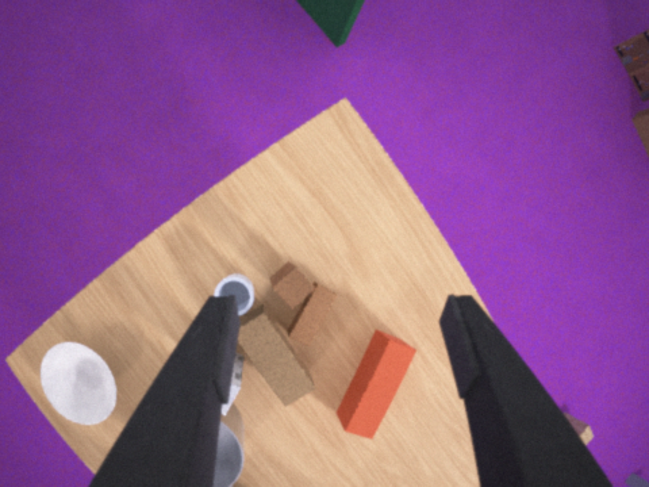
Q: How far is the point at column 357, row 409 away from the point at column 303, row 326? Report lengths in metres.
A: approx. 0.134 m
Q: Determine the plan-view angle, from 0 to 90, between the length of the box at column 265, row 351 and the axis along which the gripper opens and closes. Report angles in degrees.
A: approx. 57 deg
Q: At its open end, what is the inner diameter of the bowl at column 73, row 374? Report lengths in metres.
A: approx. 0.120 m
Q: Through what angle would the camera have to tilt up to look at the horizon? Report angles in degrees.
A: approx. 80 deg
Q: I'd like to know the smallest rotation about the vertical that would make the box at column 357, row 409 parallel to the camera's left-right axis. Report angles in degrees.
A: approx. 66 deg
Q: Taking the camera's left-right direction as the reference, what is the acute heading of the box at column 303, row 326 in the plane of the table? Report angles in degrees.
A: approx. 61 deg
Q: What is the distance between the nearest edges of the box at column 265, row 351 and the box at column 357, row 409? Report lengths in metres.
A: approx. 0.065 m
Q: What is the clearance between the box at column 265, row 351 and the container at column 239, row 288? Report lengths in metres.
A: approx. 0.011 m
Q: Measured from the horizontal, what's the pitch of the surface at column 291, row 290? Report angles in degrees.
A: approx. 0 deg
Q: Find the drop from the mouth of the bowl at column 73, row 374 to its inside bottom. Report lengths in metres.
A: approx. 0.046 m
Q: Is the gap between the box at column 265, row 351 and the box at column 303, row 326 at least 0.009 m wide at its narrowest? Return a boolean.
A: false
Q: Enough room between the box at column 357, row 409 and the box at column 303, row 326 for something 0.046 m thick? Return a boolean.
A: true
